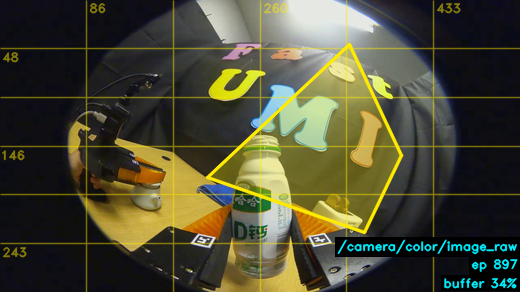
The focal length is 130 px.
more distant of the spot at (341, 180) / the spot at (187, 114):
the spot at (187, 114)
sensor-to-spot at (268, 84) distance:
60.2 cm
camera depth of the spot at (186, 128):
65.1 cm
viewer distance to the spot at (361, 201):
40.7 cm
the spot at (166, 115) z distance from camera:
62.3 cm
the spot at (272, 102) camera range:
57.0 cm
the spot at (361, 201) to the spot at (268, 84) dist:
80.5 cm
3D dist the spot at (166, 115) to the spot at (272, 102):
65.3 cm
